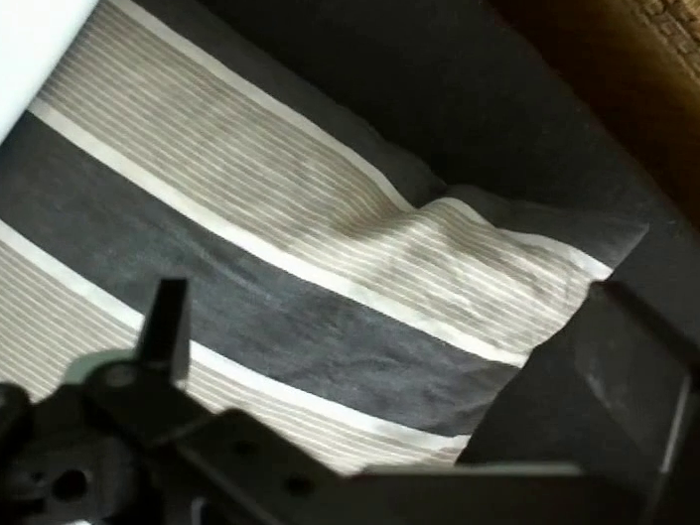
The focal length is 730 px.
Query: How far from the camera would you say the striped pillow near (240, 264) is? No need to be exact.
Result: roughly 45 centimetres
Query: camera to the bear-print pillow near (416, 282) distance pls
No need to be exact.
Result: not visible
